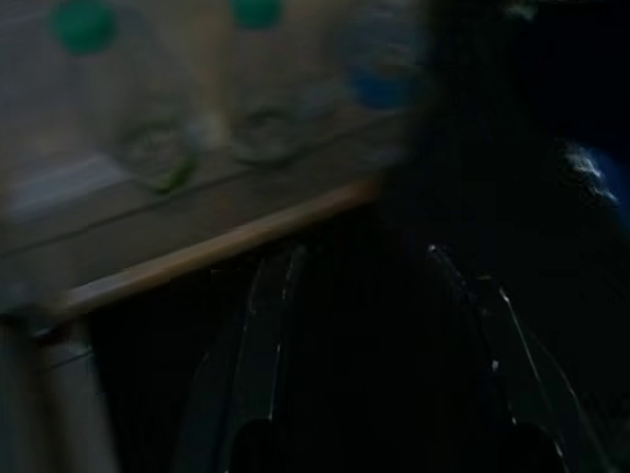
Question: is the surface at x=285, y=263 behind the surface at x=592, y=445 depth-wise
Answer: Yes

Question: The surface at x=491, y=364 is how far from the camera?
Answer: Around 77mm

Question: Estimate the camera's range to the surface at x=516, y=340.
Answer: Around 80mm

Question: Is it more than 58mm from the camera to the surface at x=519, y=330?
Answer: Yes

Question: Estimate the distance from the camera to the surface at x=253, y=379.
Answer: Around 76mm

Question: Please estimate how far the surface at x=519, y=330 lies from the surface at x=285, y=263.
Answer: Around 52mm

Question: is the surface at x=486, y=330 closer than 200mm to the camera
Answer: Yes

